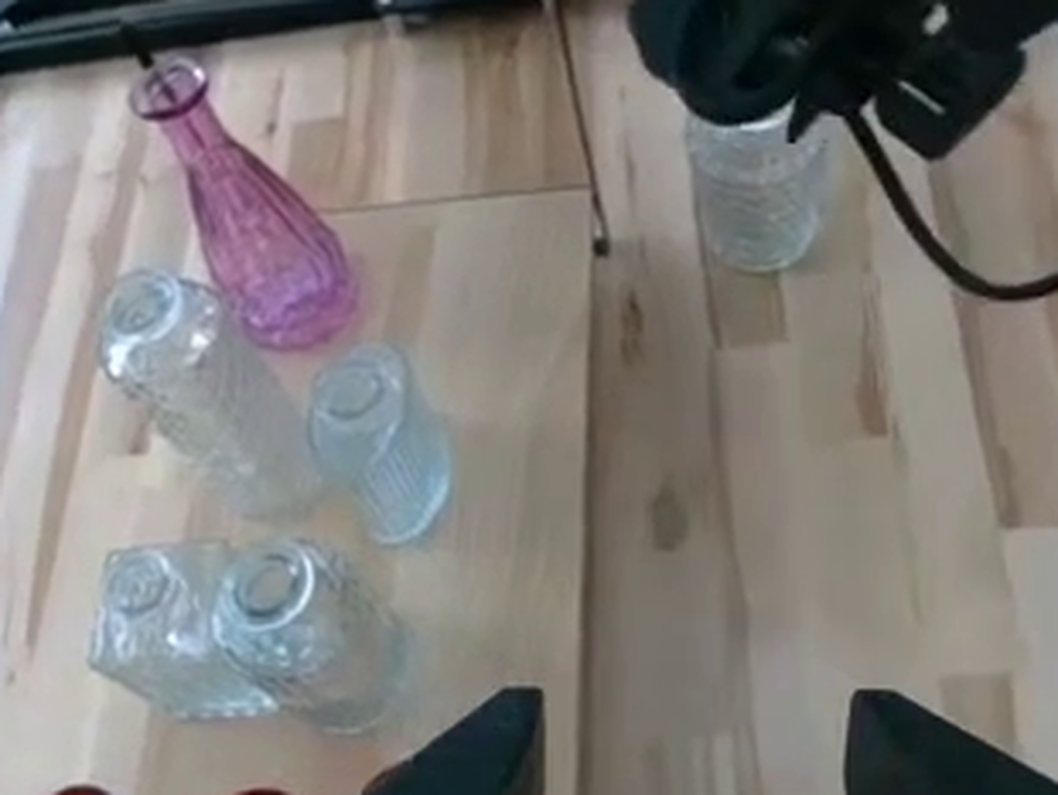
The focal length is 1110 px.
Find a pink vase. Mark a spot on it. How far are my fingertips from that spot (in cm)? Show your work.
Where the fingertips would meet: pixel (713, 742), depth ~ 11.0 cm
Pink vase: pixel (274, 250), depth ~ 53.3 cm
Forward = object depth - fingertip depth = 53.3 - 11.0 = 42.3 cm
Right of the fingertips ~ -17.3 cm
Down from the fingertips ~ -16.3 cm
Total distance = sqrt(forward**2 + right**2 + down**2) = sqrt(42.3**2 + (-17.3)**2 + (-16.3)**2) = 48.5 cm
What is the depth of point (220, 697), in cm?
46.5
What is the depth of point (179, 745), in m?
0.485
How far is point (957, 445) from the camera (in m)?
0.545
